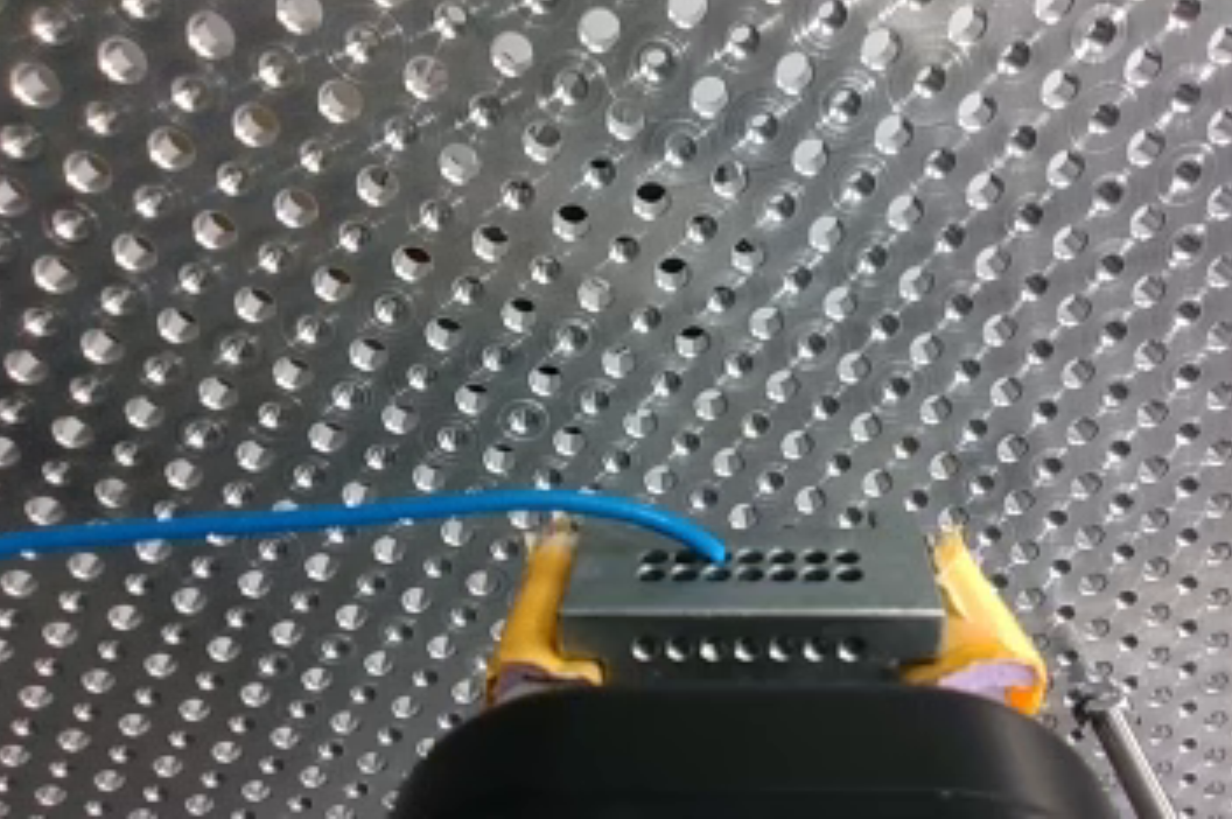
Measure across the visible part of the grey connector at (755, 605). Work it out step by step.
True size ≈ 4.0 cm
Endpoints: (564, 608), (939, 603)
Size in pixels = √((939 - 564)² + (608 - 603)²) = 375 px
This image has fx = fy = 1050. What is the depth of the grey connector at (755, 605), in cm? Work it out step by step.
Distance from the camera = focal length × true size / size in pixels = 1050 × 4.0 / 375 = 11.2 cm
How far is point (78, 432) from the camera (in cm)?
27.5
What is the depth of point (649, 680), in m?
0.12
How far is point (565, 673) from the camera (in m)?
0.11
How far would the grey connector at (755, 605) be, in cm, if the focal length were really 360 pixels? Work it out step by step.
Distance from the camera = focal length × true size / size in pixels = 360 × 4.0 / 375 = 3.8 cm
